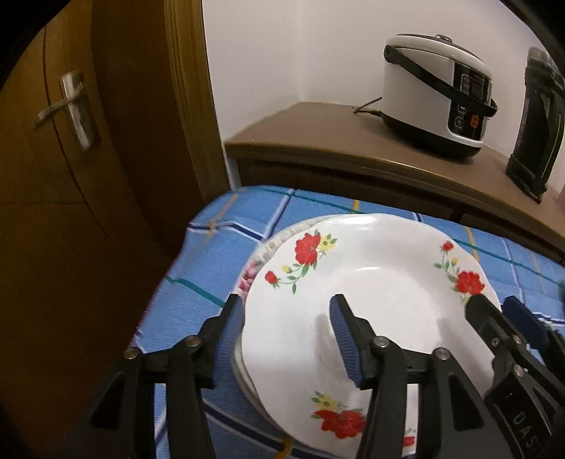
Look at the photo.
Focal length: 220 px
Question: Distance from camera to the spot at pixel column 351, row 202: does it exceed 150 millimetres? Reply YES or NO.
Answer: YES

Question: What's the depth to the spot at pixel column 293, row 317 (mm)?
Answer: 127

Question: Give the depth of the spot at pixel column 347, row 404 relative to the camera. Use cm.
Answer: 9.3

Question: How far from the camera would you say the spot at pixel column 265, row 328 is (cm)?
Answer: 11.2

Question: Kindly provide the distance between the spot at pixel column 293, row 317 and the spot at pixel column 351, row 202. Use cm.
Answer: 17.2

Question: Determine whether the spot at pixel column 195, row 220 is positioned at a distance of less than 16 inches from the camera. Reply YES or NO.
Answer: YES

